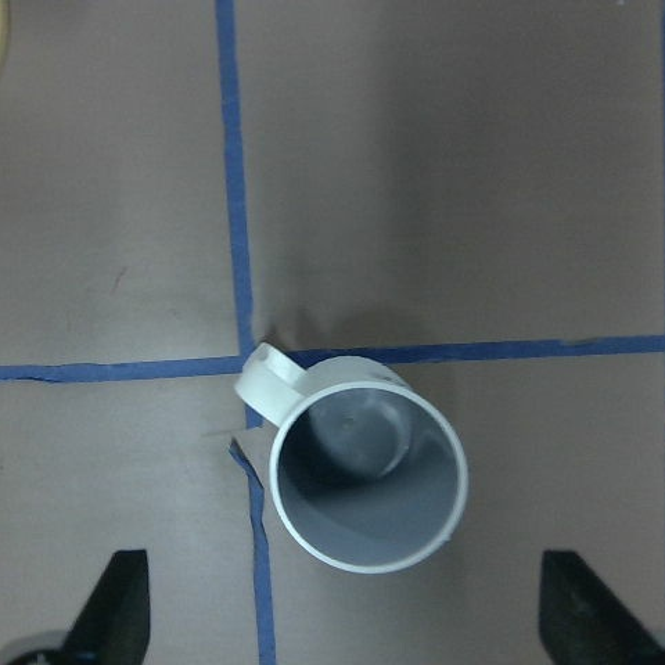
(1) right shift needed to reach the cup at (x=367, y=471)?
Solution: Yep
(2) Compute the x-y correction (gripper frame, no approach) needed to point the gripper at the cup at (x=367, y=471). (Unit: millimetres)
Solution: 30 millimetres right and 45 millimetres down
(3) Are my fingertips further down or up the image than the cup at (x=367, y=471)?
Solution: Down
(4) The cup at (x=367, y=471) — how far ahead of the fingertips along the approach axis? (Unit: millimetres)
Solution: 206 millimetres
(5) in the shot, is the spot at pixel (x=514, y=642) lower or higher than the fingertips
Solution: Lower
